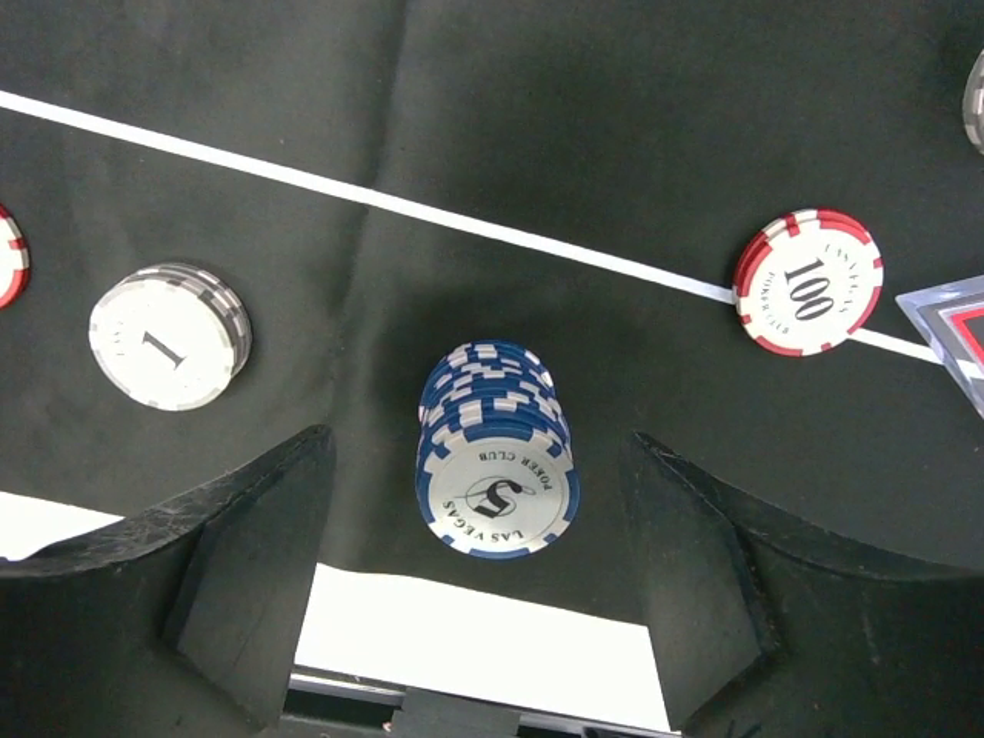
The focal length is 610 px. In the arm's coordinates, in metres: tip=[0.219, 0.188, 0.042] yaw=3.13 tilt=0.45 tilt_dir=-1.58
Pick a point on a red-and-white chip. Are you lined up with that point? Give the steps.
Red-and-white chip: at (807, 275)
Going straight down, the gripper lands at: (476, 443)
Error right in the image: about 0.091 m
Error up in the image: about 0.033 m
Image right, in the arm's axes = (cos(yaw), sin(yaw)) = (cos(3.13), sin(3.13)) = (-1.000, 0.012)
Image up, in the arm's axes = (-sin(yaw), cos(yaw)) = (-0.012, -1.000)
Move = error right * image right + error up * image up = 0.091 * (-1.000, 0.012) + 0.033 * (-0.012, -1.000) = (-0.091, -0.032) m
Target = tip + move = (0.219, 0.188) + (-0.091, -0.032) = (0.128, 0.156) m
Length of the move = sqrt((-0.091)^2 + (-0.032)^2) = 0.096 m
Lined up (within 0.02 m)? 0.096 >= 0.02, so no
